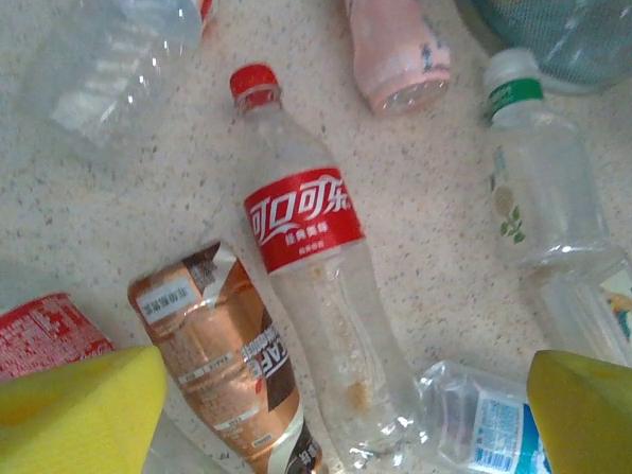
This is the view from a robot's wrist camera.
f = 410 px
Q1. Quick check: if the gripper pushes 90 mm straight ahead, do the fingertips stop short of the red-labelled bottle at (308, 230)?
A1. yes

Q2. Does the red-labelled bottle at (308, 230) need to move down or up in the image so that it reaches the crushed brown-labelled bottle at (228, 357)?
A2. down

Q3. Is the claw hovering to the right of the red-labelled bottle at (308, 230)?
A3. yes

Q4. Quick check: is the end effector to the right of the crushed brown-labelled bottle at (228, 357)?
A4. yes

